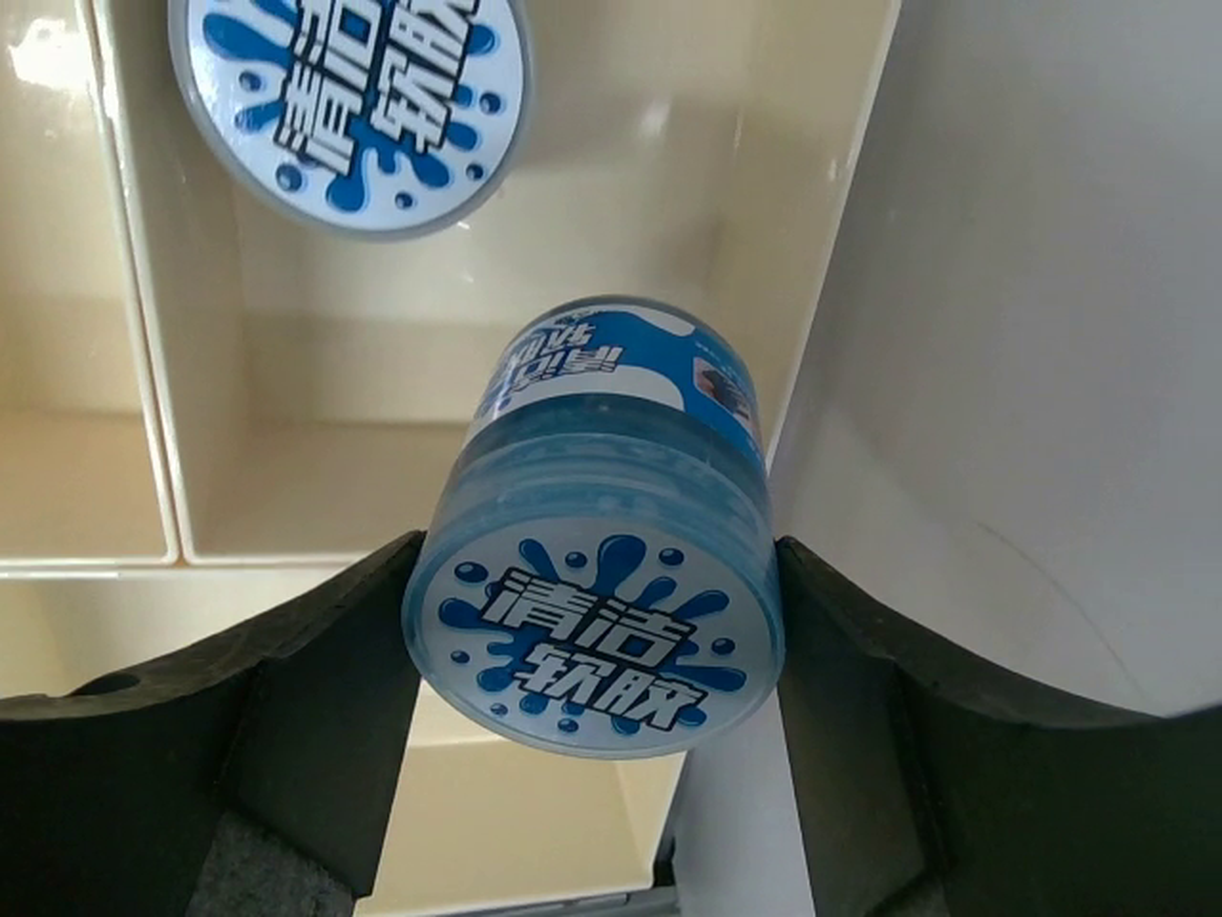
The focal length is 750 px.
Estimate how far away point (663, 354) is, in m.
0.137
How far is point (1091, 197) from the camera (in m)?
0.174
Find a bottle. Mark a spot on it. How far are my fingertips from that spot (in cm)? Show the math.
Where the fingertips would meet: at (598, 549), depth: about 14.9 cm
Bottle: at (592, 602), depth: about 11.3 cm
Forward = object depth - fingertip depth = 11.3 - 14.9 = -3.6 cm
Right of the fingertips: about 0.1 cm
Down from the fingertips: about 0.3 cm
Straight-line distance = sqrt(forward^2 + right^2 + down^2) = sqrt((-3.6)^2 + 0.1^2 + 0.3^2) = 3.6 cm
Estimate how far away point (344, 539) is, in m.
0.199
